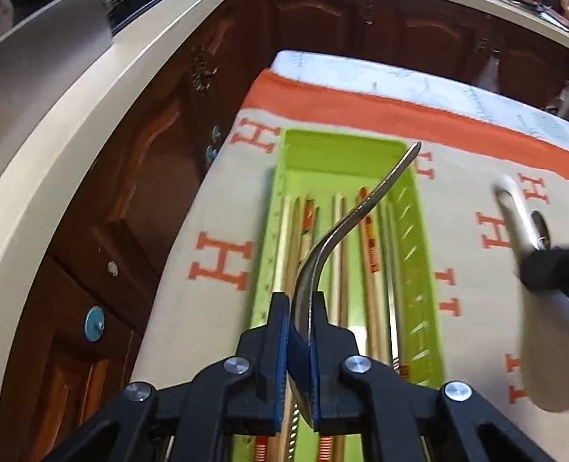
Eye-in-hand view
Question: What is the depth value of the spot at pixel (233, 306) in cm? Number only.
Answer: 23.5

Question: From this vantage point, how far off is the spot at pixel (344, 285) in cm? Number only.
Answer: 24.6

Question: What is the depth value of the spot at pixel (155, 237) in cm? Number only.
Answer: 44.0

